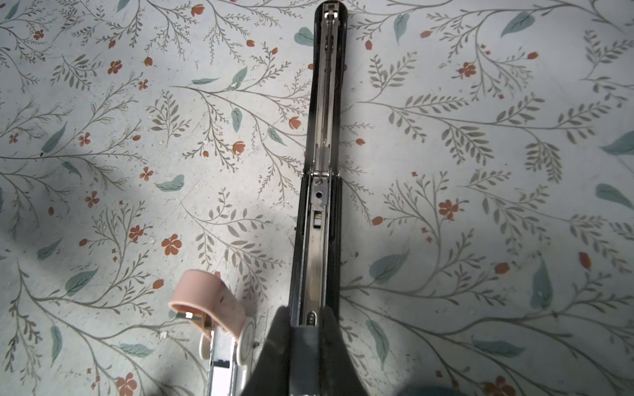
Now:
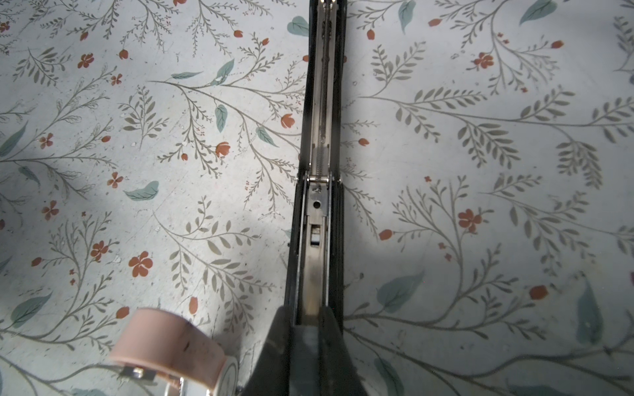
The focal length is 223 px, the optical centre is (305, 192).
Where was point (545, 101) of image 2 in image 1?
[518, 107]
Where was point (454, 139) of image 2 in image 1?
[439, 139]
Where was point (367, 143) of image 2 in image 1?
[363, 142]
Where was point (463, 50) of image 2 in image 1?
[450, 60]
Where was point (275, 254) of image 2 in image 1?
[284, 237]
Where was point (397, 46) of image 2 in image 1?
[391, 55]
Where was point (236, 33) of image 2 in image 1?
[248, 42]
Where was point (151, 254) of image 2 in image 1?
[180, 237]
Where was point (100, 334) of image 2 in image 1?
[141, 301]
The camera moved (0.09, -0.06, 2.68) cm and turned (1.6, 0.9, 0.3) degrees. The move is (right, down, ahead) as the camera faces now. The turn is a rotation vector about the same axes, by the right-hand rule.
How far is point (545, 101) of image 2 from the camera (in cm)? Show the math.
Match in image 1: (518, 107)
Lens distortion: small
With the camera's turn undone = (518, 107) rotated by (-1.6, -0.9, -0.3) degrees = (509, 114)
Parallax in x = 509 - 545 = -36 px
Pixels from centre = 509 - 305 = 204 px
Depth = (focal length × move right - pixels from centre × move ahead) / parallax = (223 × 0.09 - 204 × 2.68) / (-36) = (20.07 - 546.72) / (-36) = -526.65 / (-36) = 14.6 cm
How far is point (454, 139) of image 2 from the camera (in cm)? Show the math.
Match in image 1: (439, 139)
Lens distortion: small
With the camera's turn undone = (439, 139) rotated by (-1.6, -0.9, -0.3) degrees = (433, 145)
Parallax in x = 433 - 454 = -21 px
Pixels from centre = 433 - 305 = 128 px
Depth = (focal length × move right - pixels from centre × move ahead) / parallax = (223 × 0.09 - 128 × 2.68) / (-21) = (20.07 - 343.04) / (-21) = -322.97 / (-21) = 15.4 cm
